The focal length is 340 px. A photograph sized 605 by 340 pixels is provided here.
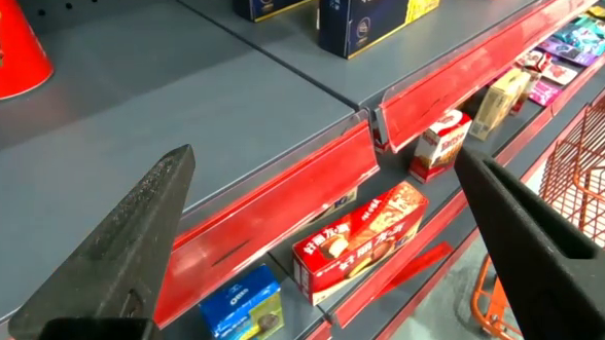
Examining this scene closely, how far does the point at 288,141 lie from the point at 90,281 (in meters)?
0.150

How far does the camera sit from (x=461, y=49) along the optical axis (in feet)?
0.971

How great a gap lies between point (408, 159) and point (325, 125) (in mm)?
610

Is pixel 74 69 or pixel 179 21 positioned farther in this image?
pixel 179 21

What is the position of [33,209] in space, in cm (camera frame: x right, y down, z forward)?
(-14.1, 2.0, 17.6)

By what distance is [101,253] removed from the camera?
0.257ft

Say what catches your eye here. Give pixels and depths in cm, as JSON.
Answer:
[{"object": "shelf", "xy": [175, 100], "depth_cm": 24.3}]

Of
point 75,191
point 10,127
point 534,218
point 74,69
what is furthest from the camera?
point 74,69

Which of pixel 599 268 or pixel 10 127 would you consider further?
pixel 10 127

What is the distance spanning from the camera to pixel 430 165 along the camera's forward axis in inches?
27.30

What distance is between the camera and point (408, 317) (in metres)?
0.994

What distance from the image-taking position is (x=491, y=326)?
0.890 metres

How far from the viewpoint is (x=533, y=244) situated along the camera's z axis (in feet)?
0.279

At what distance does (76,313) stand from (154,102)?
202 mm

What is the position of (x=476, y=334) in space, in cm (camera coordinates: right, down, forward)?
(50.1, 47.3, 97.2)

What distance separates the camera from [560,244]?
0.277 feet

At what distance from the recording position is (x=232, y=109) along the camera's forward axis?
23.6 cm

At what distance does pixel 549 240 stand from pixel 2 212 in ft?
0.771
